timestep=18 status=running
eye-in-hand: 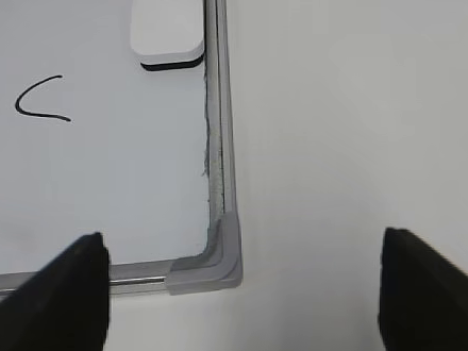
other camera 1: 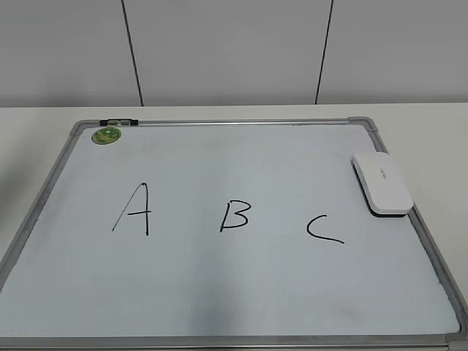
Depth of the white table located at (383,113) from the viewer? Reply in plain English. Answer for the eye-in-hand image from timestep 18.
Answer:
40.4 centimeters or so.
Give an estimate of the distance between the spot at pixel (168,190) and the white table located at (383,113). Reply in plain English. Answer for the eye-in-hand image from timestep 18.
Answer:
My estimate is 17.6 centimeters.
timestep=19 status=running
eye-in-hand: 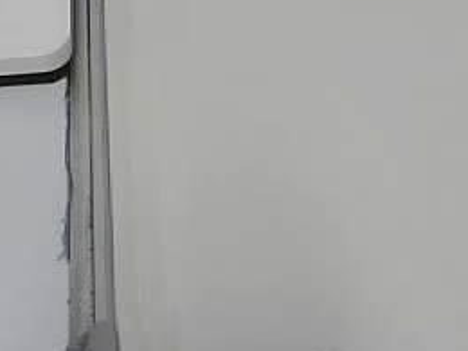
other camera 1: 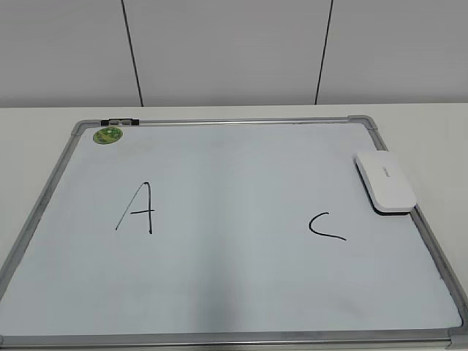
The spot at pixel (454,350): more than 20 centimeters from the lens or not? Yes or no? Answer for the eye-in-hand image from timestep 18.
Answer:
no
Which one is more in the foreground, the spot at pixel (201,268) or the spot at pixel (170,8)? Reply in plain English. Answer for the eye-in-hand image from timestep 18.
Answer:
The nearer one is the spot at pixel (201,268).
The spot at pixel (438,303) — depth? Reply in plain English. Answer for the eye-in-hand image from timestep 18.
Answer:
8.8 centimeters from the camera.
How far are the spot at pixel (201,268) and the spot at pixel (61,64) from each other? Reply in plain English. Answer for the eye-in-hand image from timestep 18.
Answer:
Straight line: 24.2 centimeters.
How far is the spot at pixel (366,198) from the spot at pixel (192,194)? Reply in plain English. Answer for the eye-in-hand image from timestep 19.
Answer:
Approximately 7.8 centimeters.
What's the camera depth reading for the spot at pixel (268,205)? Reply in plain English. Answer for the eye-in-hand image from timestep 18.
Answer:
The depth is 37.0 centimeters.
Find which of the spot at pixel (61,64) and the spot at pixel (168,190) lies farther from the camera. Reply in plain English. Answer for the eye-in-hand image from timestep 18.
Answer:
The spot at pixel (61,64) lies farther out.
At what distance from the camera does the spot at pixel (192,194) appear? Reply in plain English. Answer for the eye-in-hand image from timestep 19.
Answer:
It's roughly 40.9 centimeters from the lens.
